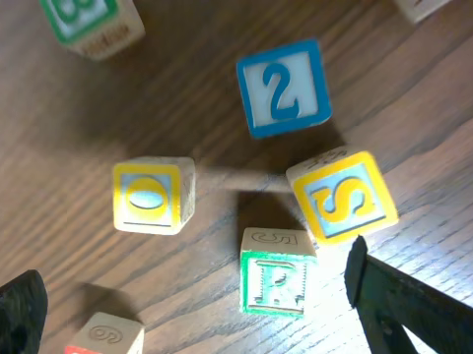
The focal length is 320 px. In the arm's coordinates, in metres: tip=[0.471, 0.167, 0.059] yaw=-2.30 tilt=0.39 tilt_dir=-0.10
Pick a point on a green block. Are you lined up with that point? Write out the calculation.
Green block: pixel (76, 16)
Spot straight below the gripper: (222, 229)
Offset right in the picture ≈ -0.057 m
Offset up in the picture ≈ 0.095 m
Picture right, in the arm's axes = (cos(yaw), sin(yaw)) = (cos(-2.30), sin(-2.30)) = (-0.666, -0.746)
Picture up, in the arm's axes = (-sin(yaw), cos(yaw)) = (0.746, -0.666)
Move = offset right * picture right + offset up * picture up = -0.057 * (-0.666, -0.746) + 0.095 * (0.746, -0.666) = (0.109, -0.021) m
Goal = tip + move = (0.471, 0.167) + (0.109, -0.021) = (0.580, 0.146) m
Length of the move = sqrt(0.109^2 + (-0.021)^2) = 0.111 m
Lined up (within 0.02 m)? 0.111 >= 0.02, so no
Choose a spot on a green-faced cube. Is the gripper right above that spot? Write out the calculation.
Green-faced cube: pixel (279, 261)
Spot straight below the gripper: (222, 229)
Offset right in the picture ≈ 0.027 m
Offset up in the picture ≈ -0.003 m
Picture right, in the arm's axes = (cos(yaw), sin(yaw)) = (cos(-2.30), sin(-2.30)) = (-0.666, -0.746)
Picture up, in the arm's axes = (-sin(yaw), cos(yaw)) = (0.746, -0.666)
Move = offset right * picture right + offset up * picture up = 0.027 * (-0.666, -0.746) + (-0.003) * (0.746, -0.666) = (-0.020, -0.018) m
Goal = tip + move = (0.471, 0.167) + (-0.020, -0.018) = (0.451, 0.149) m
Length of the move = sqrt((-0.020)^2 + (-0.018)^2) = 0.027 m
Lined up (within 0.02 m)? 0.027 >= 0.02, so no
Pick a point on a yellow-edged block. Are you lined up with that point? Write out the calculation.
Yellow-edged block: pixel (336, 181)
Spot straight below the gripper: (222, 229)
Offset right in the picture ≈ 0.046 m
Offset up in the picture ≈ 0.030 m
Picture right, in the arm's axes = (cos(yaw), sin(yaw)) = (cos(-2.30), sin(-2.30)) = (-0.666, -0.746)
Picture up, in the arm's axes = (-sin(yaw), cos(yaw)) = (0.746, -0.666)
Move = offset right * picture right + offset up * picture up = 0.046 * (-0.666, -0.746) + 0.030 * (0.746, -0.666) = (-0.008, -0.054) m
Goal = tip + move = (0.471, 0.167) + (-0.008, -0.054) = (0.463, 0.113) m
Length of the move = sqrt((-0.008)^2 + (-0.054)^2) = 0.055 m
Lined up (within 0.02 m)? 0.055 >= 0.02, so no
